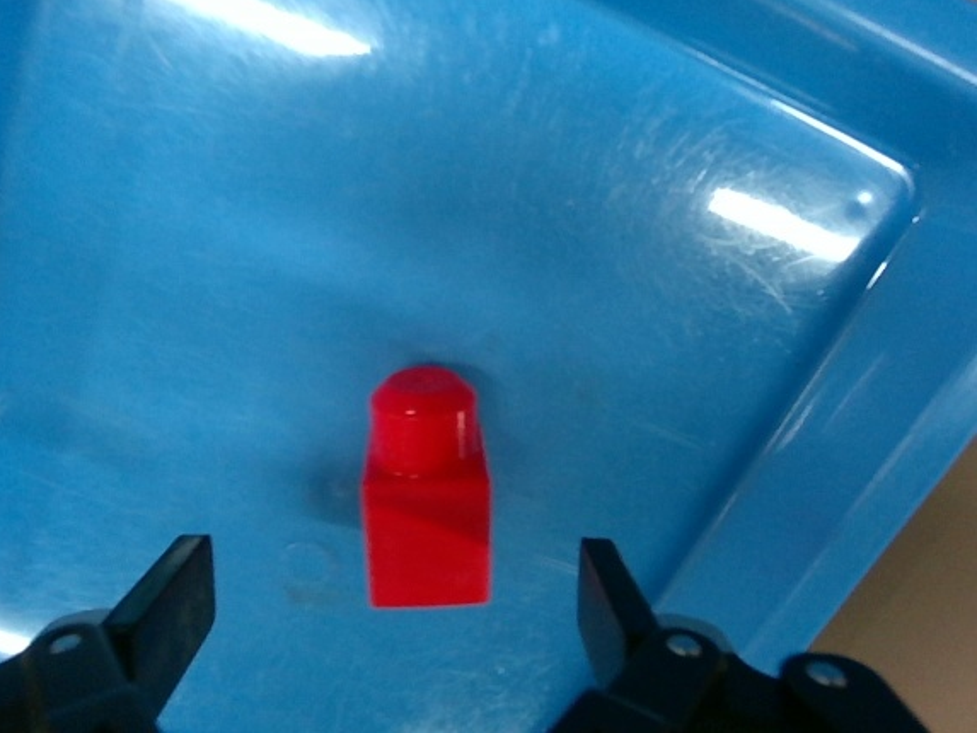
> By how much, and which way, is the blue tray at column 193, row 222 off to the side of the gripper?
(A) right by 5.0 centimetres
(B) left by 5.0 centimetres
B
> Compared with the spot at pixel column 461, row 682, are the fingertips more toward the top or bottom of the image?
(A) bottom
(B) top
B
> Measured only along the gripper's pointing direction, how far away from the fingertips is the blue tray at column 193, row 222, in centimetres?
0.6 centimetres
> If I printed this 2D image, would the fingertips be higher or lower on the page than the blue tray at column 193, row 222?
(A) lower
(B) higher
A
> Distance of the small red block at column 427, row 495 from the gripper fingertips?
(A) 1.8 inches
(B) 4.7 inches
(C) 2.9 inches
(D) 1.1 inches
D
